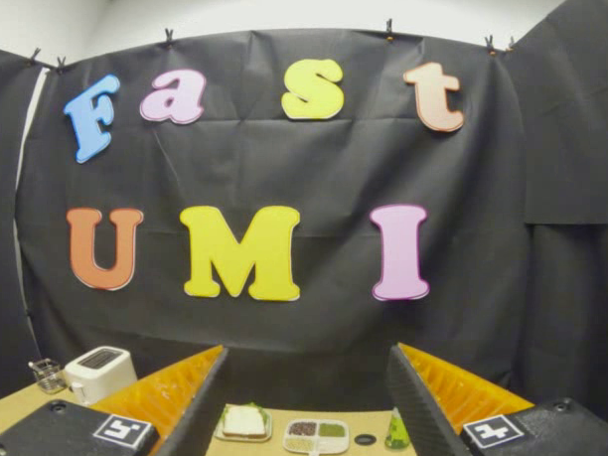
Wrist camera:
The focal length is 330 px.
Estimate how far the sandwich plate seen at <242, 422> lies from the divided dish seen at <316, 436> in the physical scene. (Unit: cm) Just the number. 18.9
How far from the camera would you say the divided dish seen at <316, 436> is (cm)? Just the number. 63.5
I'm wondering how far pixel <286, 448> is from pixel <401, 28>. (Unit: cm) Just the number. 155.8
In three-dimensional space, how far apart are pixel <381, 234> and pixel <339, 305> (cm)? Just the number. 26.5
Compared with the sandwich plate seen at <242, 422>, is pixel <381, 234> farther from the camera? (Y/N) Y.
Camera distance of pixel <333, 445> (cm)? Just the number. 59.4
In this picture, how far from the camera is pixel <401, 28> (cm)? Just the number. 95.3
